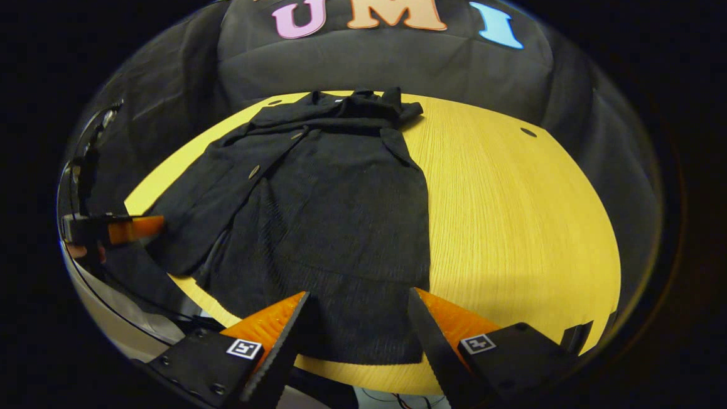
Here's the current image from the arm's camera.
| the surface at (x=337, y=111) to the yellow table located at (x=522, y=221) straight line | 35.3 cm. |
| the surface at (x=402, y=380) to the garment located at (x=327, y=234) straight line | 16.4 cm. |
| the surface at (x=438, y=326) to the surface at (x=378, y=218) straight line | 13.9 cm. |
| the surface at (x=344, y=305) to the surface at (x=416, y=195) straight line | 15.5 cm. |
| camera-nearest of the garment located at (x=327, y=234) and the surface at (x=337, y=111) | The garment located at (x=327, y=234). |
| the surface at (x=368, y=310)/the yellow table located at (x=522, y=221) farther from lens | The yellow table located at (x=522, y=221). |
